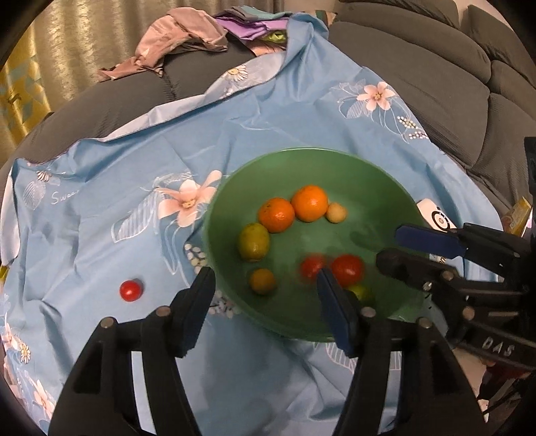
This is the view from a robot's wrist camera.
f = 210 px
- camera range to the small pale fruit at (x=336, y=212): 0.240 metres.
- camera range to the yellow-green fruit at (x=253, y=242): 0.209 metres.
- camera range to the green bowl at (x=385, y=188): 0.203 metres.
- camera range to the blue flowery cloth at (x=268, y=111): 0.448 metres.
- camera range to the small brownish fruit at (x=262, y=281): 0.191 metres.
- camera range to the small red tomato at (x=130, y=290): 0.186 metres.
